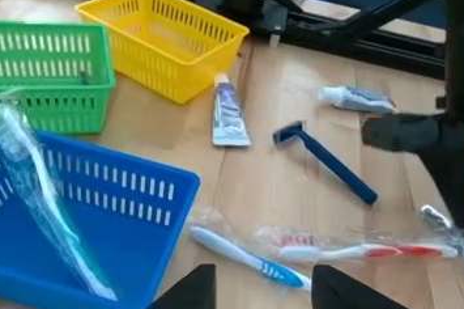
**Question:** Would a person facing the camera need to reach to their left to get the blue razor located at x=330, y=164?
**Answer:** Yes

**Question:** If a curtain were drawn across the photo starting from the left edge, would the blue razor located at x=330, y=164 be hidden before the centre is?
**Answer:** No

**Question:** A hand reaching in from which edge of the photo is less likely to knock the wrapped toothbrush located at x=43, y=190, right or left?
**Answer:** Right

